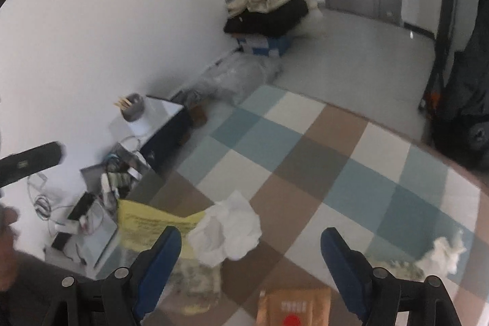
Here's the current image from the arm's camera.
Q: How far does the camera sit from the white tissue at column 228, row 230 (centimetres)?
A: 17.6
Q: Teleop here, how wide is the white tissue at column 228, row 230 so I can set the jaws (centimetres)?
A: 6.7
